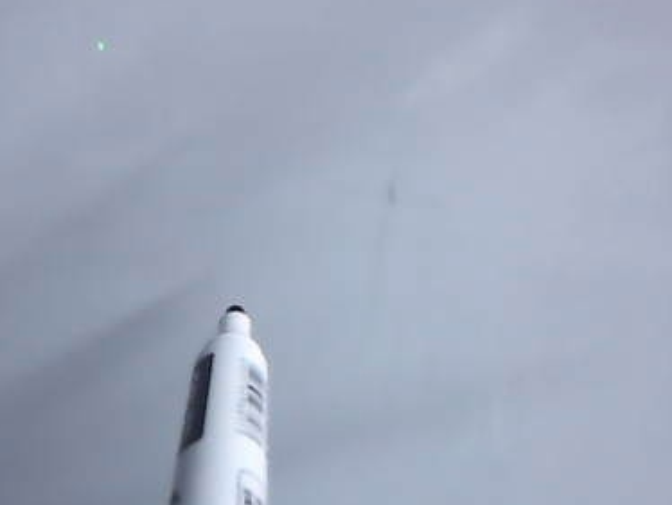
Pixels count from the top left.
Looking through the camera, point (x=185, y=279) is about 0.275 m away.
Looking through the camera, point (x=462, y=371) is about 0.259 m away.
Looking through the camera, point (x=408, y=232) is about 0.242 m away.
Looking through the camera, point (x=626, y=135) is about 0.213 m away.
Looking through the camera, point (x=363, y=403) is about 0.276 m away.
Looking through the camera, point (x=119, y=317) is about 0.292 m away.
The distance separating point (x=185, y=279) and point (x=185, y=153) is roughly 0.046 m.
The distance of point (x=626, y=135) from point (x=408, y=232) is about 0.063 m.
